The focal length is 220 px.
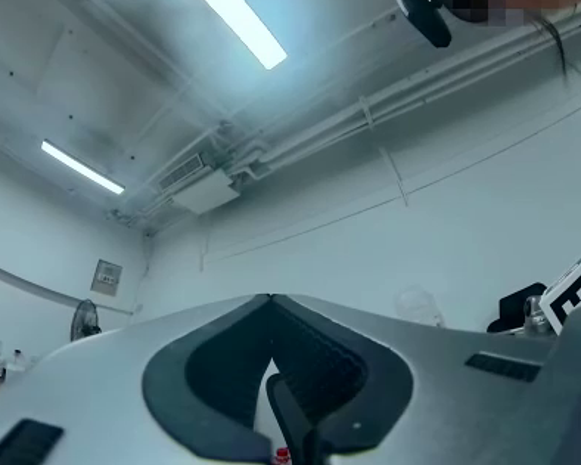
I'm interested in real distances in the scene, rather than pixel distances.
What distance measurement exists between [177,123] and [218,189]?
102.6 cm

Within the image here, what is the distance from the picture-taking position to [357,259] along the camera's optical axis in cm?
195.1

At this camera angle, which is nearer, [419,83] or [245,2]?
[245,2]

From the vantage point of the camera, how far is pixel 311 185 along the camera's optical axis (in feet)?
8.243

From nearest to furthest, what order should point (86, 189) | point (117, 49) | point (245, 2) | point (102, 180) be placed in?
point (245, 2)
point (117, 49)
point (102, 180)
point (86, 189)

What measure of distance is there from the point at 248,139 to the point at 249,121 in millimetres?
420

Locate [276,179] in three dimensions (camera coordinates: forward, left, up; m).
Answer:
(2.883, 0.185, 0.703)

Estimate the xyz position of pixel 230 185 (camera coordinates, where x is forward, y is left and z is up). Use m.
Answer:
(2.693, 0.757, 0.583)

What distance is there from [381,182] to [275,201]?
4.243ft

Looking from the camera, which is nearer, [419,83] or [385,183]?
[419,83]

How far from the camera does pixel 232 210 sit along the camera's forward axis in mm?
3168

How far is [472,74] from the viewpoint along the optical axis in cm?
132.9

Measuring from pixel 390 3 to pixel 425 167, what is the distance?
1809mm

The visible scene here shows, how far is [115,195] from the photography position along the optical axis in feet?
10.674

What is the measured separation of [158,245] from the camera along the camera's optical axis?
4089 millimetres

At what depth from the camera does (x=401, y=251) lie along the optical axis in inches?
68.91

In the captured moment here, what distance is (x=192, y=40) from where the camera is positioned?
155.7 centimetres

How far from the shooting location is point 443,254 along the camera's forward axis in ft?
5.114

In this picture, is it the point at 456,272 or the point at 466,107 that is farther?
the point at 466,107

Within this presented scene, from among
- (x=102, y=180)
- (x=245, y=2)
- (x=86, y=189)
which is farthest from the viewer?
(x=86, y=189)

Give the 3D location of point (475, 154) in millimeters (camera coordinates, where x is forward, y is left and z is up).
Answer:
(1566, -1650, 606)

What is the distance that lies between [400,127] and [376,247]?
4.336 ft

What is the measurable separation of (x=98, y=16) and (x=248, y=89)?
1.836 metres
